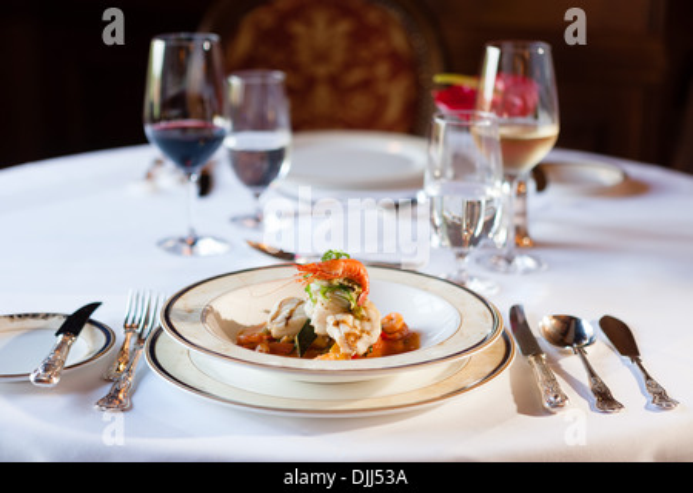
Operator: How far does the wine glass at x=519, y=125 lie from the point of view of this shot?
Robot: That's 140 cm.
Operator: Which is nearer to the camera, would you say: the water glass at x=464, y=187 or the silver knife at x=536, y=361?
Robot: The silver knife sits closer.
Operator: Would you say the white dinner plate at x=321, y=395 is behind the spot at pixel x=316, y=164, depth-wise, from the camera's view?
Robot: No
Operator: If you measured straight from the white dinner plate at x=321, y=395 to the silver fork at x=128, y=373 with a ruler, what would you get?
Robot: ~15 cm
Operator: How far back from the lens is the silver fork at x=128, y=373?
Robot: It's 102 cm away.
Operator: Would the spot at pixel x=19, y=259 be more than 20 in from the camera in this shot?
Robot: Yes
